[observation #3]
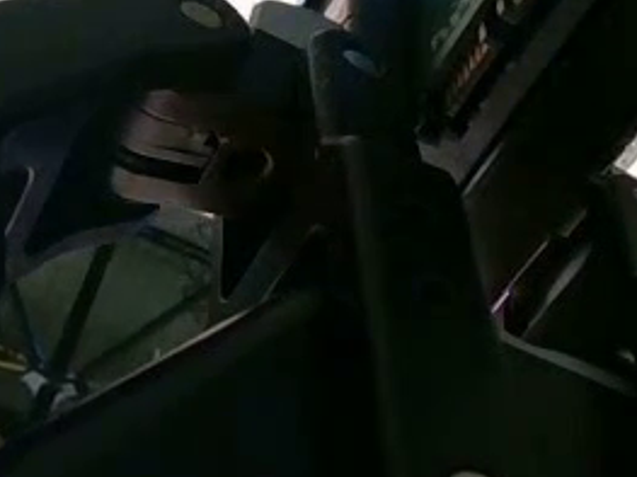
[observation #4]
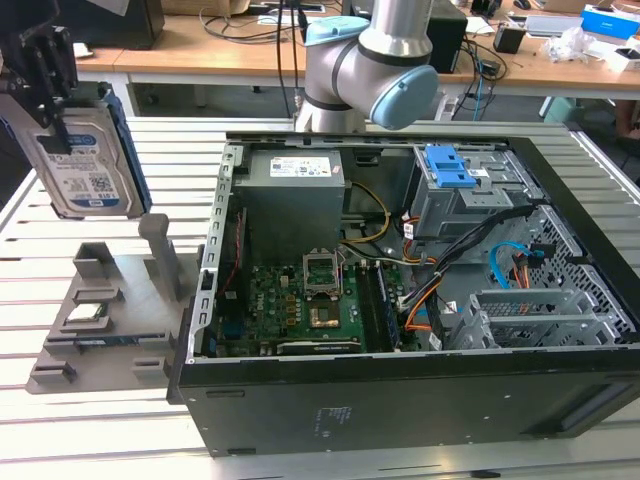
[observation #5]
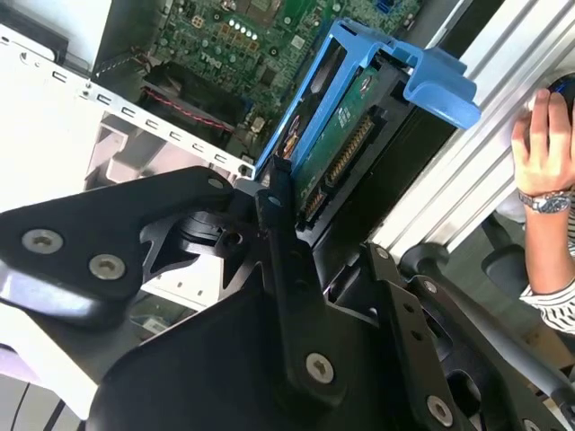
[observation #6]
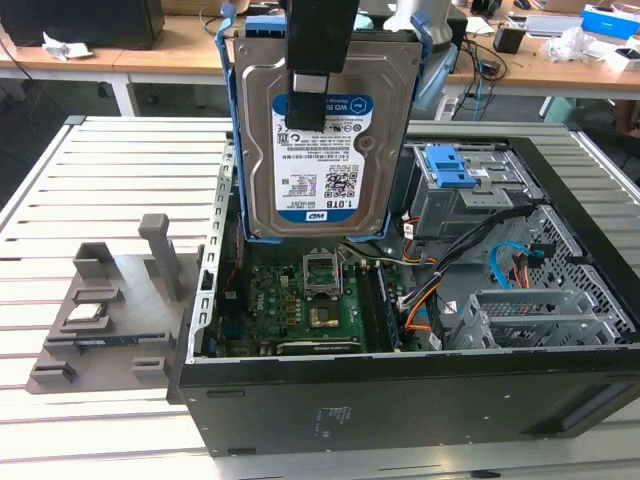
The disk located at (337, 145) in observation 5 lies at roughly 0.122 meters from the camera.
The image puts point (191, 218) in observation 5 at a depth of 0.105 meters.
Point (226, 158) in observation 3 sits 0.112 meters from the camera.
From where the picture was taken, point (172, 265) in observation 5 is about 0.101 meters away.
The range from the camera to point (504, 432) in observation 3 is 0.075 meters.
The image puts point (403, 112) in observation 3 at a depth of 0.112 meters.
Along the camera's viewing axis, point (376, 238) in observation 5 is 0.594 meters out.
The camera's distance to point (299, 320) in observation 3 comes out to 0.085 meters.
